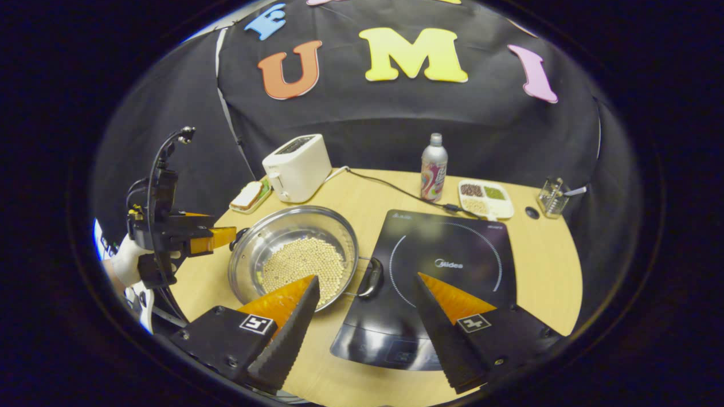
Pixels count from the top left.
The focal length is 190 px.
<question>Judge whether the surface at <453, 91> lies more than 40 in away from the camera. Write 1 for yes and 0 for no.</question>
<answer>0</answer>
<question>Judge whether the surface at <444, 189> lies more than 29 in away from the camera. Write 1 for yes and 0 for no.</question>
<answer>0</answer>
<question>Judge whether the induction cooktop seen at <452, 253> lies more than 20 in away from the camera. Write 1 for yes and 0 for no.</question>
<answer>0</answer>
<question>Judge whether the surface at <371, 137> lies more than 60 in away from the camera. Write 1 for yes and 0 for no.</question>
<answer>0</answer>
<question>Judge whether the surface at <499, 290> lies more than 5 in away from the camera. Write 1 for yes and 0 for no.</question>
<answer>1</answer>
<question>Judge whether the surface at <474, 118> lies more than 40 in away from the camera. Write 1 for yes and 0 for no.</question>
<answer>0</answer>
